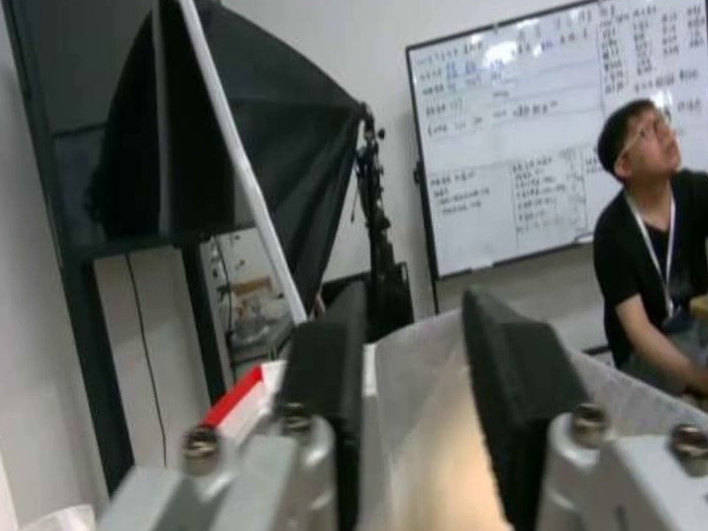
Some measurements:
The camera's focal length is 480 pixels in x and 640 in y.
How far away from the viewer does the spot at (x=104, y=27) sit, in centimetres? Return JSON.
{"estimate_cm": 93.7}
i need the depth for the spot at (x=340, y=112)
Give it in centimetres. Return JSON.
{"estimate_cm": 136.7}
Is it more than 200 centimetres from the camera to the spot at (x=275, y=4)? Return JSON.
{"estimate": true}
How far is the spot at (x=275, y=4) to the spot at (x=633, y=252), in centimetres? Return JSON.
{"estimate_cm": 193.8}
